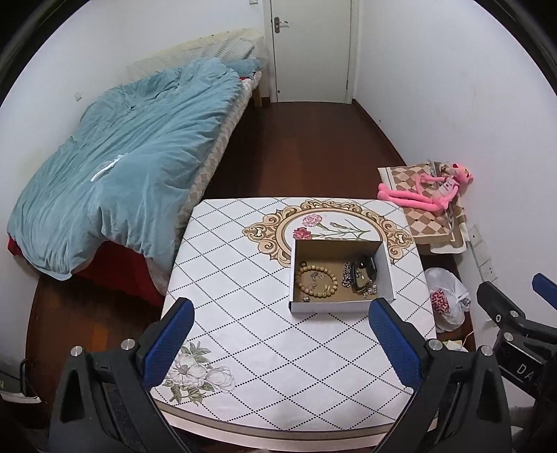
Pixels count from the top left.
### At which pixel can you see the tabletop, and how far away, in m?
(265, 342), 0.35 m

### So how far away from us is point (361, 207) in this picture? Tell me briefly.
Depth: 0.52 m.

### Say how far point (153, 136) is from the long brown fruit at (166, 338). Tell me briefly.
I don't see the long brown fruit anywhere in the frame.

